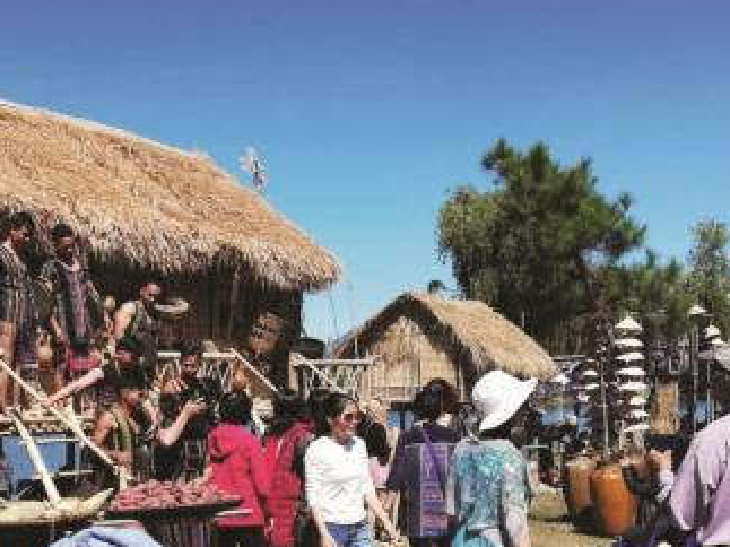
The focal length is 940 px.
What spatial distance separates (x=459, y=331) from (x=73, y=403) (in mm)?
16653

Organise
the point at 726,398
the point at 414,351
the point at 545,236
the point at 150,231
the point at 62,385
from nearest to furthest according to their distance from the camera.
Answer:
the point at 726,398
the point at 62,385
the point at 150,231
the point at 414,351
the point at 545,236

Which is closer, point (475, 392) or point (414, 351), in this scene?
point (475, 392)

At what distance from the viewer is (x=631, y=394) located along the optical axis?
16.0 meters

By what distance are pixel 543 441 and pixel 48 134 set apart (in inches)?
473

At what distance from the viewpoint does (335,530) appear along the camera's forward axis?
6.16m

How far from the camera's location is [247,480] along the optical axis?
6.89m

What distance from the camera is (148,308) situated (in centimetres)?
964

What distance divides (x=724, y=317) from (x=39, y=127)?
2861 cm

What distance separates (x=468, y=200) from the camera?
3332cm

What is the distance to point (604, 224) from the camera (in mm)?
32347

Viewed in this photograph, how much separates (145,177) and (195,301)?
240 centimetres

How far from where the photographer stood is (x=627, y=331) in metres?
15.9

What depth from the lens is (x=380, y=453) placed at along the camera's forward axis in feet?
31.8

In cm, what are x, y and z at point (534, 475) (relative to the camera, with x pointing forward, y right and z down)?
(1752, 307, 372)

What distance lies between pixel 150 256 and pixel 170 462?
530 cm

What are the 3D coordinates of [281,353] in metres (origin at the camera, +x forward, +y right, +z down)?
(12.92, -1.16, 1.11)

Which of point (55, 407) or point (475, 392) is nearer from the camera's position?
point (475, 392)

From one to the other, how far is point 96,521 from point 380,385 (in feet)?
69.0

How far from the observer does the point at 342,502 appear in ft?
20.3

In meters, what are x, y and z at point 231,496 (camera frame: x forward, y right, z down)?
(6.38, -0.92, 1.54)

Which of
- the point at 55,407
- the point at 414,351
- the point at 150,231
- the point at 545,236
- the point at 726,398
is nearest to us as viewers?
the point at 726,398

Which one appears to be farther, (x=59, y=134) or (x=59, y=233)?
(x=59, y=134)
